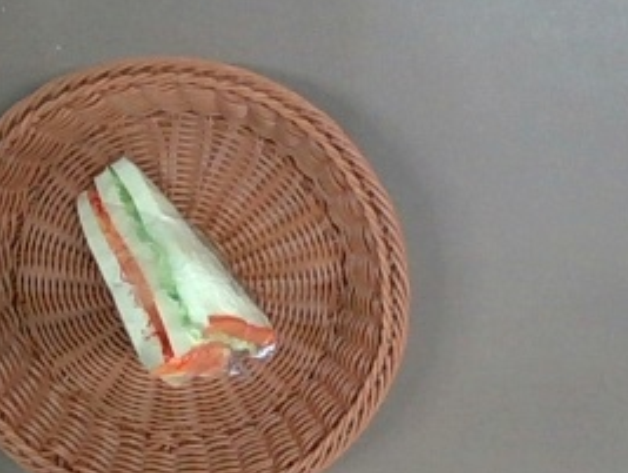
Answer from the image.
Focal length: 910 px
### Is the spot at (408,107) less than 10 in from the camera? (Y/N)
N

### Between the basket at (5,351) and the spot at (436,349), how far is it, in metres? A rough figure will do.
0.28 m

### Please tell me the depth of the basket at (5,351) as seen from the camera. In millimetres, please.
584 mm

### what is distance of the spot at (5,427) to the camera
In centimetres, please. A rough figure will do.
57 cm

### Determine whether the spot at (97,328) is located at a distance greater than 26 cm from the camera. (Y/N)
Y

